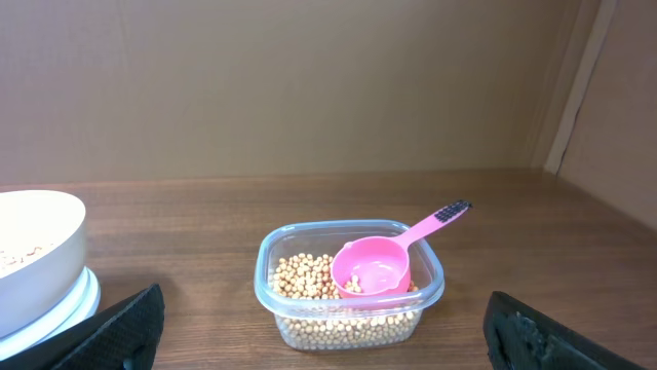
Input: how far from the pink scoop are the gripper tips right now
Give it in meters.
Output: 0.249 m
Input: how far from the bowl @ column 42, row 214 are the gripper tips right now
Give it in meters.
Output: 0.377 m
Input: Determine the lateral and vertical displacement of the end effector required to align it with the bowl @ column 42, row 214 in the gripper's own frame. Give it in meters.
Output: left: 0.291 m, down: 0.097 m
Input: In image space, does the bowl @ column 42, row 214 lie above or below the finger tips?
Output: above
